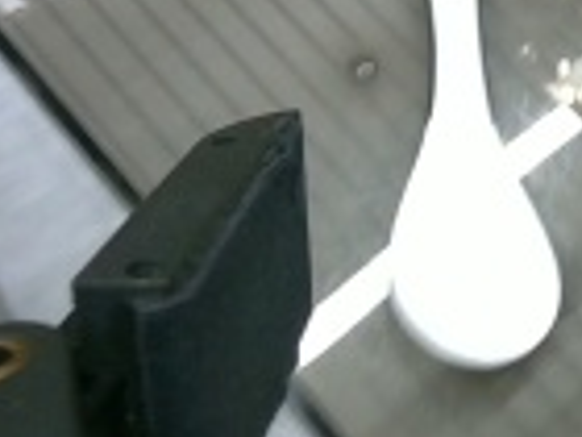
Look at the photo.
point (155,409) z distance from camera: 7 cm
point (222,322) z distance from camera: 8 cm
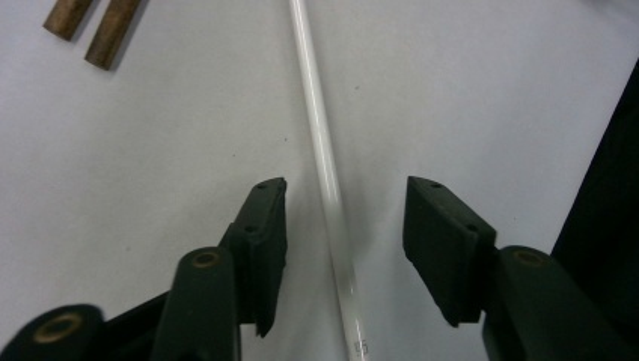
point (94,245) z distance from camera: 12 cm
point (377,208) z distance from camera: 12 cm
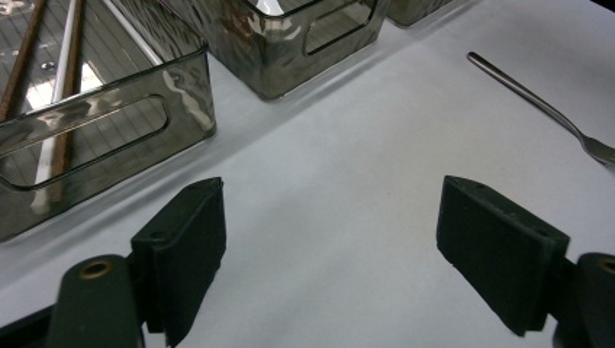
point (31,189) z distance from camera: 16 cm
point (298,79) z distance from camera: 26 cm
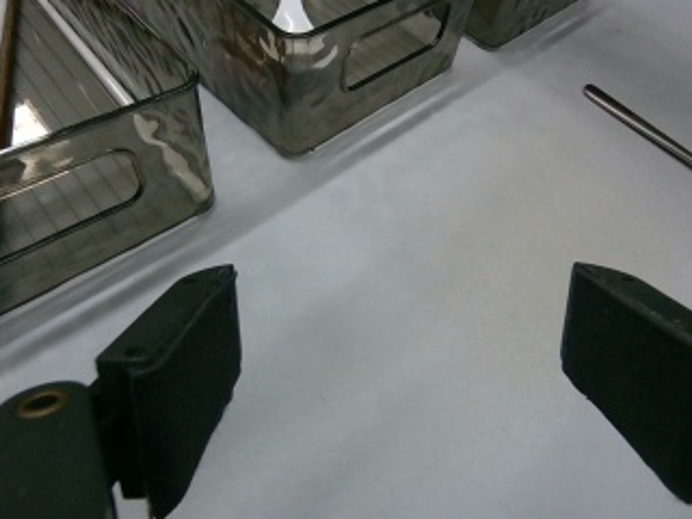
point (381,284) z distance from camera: 23 cm
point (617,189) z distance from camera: 28 cm
